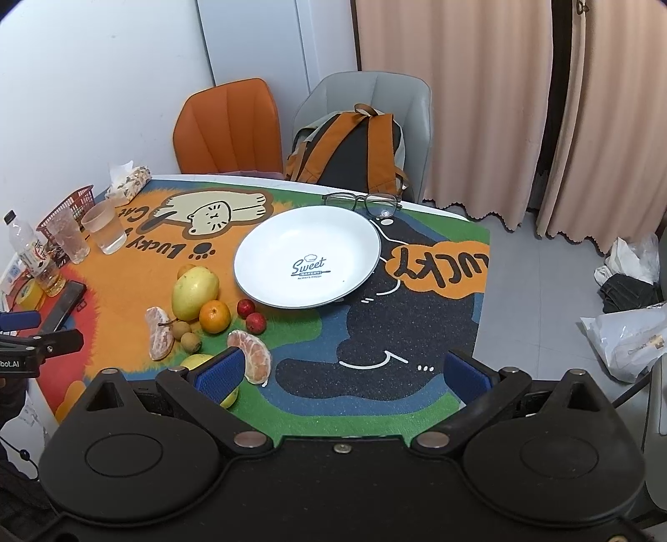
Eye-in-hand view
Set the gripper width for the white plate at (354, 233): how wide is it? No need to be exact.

Edge to edge, the white plate at (354, 233) spans 20 centimeters.

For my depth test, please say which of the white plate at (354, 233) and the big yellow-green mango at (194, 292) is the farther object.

Given the white plate at (354, 233) and the big yellow-green mango at (194, 292), the farther one from the lens is the white plate.

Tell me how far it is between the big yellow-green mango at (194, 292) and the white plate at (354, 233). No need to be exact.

The estimated distance from the white plate at (354, 233) to the big yellow-green mango at (194, 292) is 24 centimeters.

